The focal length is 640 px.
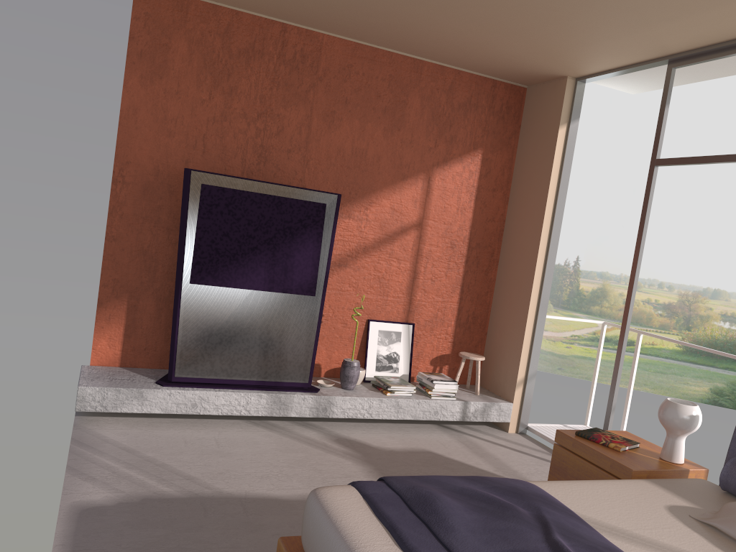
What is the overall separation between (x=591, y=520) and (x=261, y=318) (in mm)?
2916

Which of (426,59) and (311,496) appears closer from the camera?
(311,496)

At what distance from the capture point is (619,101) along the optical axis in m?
21.1

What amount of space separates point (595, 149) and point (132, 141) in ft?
63.2

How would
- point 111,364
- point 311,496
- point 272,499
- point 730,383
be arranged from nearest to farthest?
point 311,496
point 272,499
point 111,364
point 730,383

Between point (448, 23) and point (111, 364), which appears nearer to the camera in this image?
point (448, 23)

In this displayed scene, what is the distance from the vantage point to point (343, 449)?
15.2 ft

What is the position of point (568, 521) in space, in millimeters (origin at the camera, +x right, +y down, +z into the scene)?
(780, 957, 2485)

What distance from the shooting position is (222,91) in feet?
16.4

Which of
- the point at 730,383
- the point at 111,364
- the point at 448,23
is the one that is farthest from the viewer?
the point at 730,383

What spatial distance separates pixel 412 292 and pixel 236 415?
1966mm

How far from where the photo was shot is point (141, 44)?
186 inches

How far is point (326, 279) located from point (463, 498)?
2.74 meters

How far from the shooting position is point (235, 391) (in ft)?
15.6

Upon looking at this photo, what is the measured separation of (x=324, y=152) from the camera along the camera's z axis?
17.6 feet

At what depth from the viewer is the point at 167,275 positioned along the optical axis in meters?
5.00

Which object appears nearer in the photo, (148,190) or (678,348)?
(148,190)

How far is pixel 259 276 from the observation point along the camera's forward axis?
483cm

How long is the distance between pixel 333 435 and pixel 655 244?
18766 millimetres

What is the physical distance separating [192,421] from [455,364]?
252 cm

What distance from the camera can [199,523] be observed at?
325 cm

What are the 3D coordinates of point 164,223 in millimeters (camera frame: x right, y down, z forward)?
(-1577, -405, 4950)

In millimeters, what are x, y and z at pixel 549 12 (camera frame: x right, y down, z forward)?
(1170, -1698, 4110)
